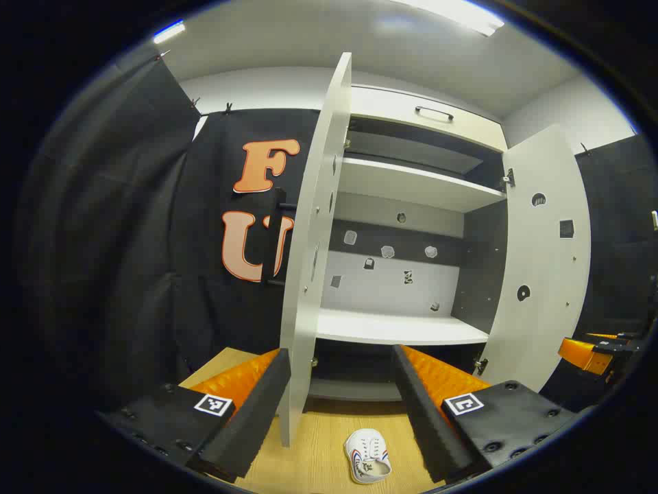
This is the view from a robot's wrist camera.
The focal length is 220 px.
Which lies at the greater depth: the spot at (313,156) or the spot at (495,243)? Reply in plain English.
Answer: The spot at (495,243) is deeper.
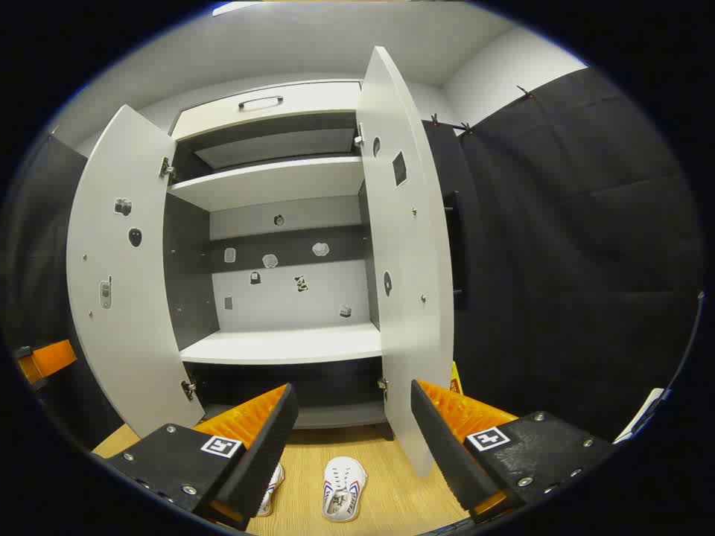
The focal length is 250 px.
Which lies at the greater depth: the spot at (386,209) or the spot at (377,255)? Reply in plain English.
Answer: The spot at (377,255) is deeper.
